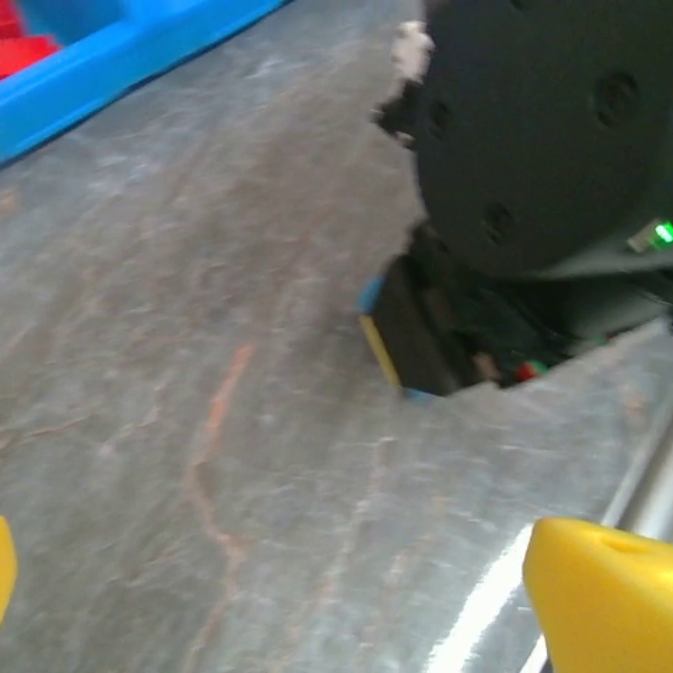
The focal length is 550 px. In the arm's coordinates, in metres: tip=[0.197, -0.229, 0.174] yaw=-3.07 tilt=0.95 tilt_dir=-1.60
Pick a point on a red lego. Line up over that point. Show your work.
Red lego: at (10, 56)
Where the gripper would land: (221, 597)
Gap right in the image: about -0.139 m
Gap up in the image: about 0.288 m
Image right, in the arm's axes = (cos(yaw), sin(yaw)) = (cos(-3.07), sin(-3.07)) = (-0.997, -0.072)
Image up, in the arm's axes = (-sin(yaw), cos(yaw)) = (0.072, -0.997)
Move = gap right * image right + gap up * image up = -0.139 * (-0.997, -0.072) + 0.288 * (0.072, -0.997) = (0.159, -0.277) m
Goal = tip + move = (0.197, -0.229) + (0.159, -0.277) = (0.356, -0.506) m
Length of the move = sqrt(0.159^2 + (-0.277)^2) = 0.319 m
Already lined up (within 0.02 m)? 0.319 >= 0.02, so no
